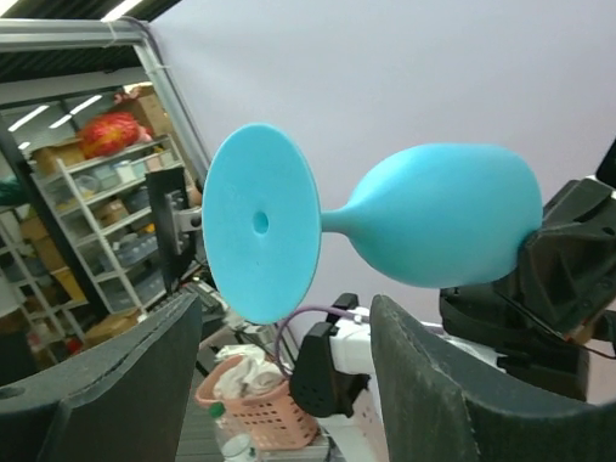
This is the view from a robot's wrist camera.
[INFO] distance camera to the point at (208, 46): 0.811 metres
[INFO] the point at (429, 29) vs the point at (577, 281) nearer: The point at (577, 281)
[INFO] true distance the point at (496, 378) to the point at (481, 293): 0.337 metres
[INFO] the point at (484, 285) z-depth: 0.400 metres
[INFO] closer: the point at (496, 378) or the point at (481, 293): The point at (496, 378)
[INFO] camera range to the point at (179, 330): 0.122 metres
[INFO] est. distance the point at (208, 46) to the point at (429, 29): 0.370 metres
